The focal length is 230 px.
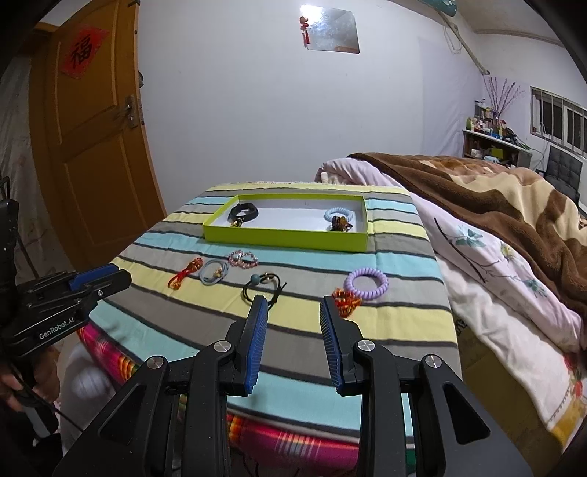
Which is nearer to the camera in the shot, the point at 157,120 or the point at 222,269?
the point at 222,269

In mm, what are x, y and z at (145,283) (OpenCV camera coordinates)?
(-232, 59, 301)

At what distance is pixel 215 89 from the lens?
1.081 metres

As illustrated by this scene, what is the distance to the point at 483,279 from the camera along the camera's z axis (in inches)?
13.78

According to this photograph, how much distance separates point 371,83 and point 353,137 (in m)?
0.462

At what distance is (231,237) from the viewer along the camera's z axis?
36.9 cm

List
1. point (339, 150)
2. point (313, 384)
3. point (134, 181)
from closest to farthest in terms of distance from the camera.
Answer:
point (313, 384), point (134, 181), point (339, 150)

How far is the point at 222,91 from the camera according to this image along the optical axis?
1.100 meters

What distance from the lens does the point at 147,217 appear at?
1.076 metres

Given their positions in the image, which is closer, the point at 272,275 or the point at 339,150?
the point at 272,275

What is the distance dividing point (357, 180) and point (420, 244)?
17.98 inches

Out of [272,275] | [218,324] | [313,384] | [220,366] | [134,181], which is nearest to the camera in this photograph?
[220,366]

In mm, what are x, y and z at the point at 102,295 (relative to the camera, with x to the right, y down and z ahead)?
(-158, 41, 136)

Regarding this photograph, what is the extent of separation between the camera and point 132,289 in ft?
0.945

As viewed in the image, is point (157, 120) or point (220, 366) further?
point (157, 120)

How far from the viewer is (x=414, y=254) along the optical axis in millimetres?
304

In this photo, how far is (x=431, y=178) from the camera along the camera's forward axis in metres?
0.630

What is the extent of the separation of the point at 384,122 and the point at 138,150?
5.412 ft

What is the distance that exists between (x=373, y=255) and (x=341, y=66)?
4.946ft

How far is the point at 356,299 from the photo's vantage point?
24.7cm

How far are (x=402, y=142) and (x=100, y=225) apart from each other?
227.9 centimetres

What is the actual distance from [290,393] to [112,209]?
4.541 ft

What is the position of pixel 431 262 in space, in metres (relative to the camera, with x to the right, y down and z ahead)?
(0.206, 0.024, 0.286)
